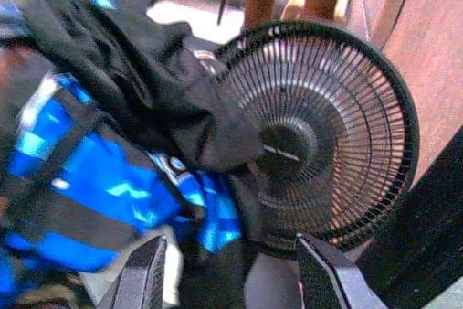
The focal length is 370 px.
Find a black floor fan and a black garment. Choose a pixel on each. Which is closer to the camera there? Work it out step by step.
Black floor fan: at (328, 102), depth ≈ 49.6 cm
Black garment: at (132, 61), depth ≈ 32.1 cm
Comparison: 32.1 < 49.6
Closer to the camera: black garment
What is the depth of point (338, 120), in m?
0.50
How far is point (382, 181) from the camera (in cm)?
49.5
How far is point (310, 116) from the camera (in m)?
0.51
